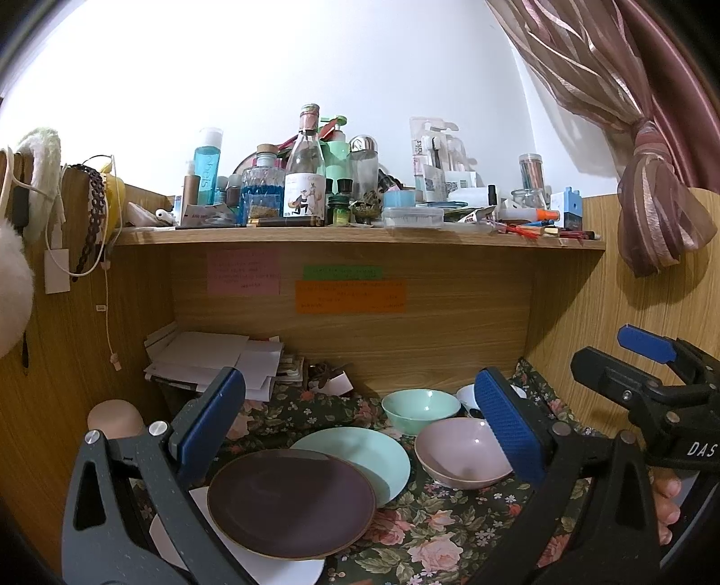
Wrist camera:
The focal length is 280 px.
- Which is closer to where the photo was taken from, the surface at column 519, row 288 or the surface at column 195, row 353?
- the surface at column 195, row 353
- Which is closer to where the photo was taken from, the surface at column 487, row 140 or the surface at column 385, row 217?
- the surface at column 385, row 217
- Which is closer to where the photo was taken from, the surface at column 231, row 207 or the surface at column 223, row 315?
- the surface at column 231, row 207
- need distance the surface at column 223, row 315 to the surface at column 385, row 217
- 14.9 in
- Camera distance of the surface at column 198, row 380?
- 13.1 in
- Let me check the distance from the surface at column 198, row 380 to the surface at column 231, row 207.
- 10.1 in
